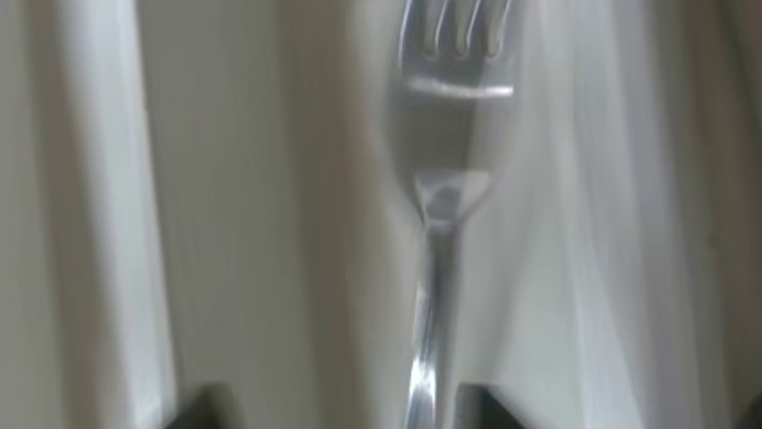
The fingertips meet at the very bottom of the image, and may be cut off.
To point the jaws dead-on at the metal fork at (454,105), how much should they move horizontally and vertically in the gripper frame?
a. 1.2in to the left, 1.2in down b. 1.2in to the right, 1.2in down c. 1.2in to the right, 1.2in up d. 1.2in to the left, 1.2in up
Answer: c
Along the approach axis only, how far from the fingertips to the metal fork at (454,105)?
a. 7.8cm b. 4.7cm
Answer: a
